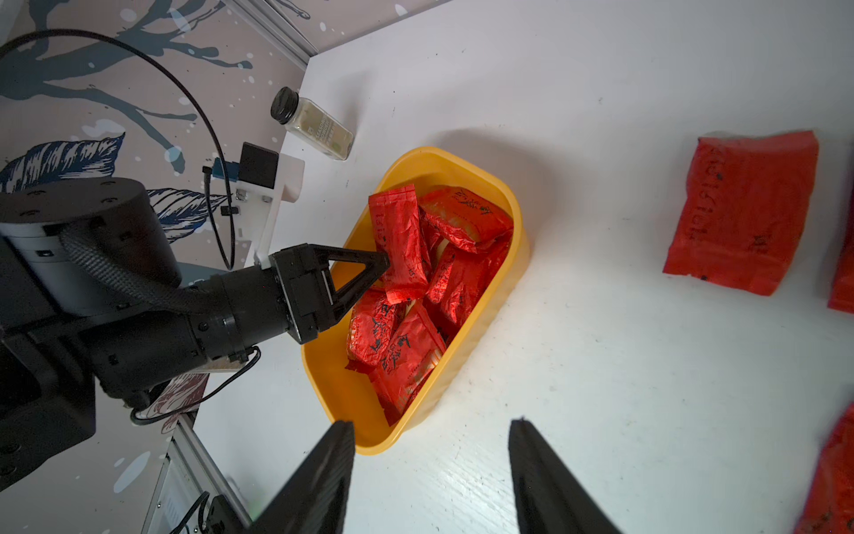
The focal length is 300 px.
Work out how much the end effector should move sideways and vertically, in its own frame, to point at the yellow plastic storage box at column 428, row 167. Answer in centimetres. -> You'd move 0.2 centimetres left and 3.5 centimetres up.
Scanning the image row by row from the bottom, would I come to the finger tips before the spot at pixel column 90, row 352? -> Yes.
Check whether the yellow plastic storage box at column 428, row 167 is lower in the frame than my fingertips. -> No.
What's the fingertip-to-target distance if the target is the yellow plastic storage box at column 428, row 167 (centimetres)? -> It measures 24.6 centimetres.
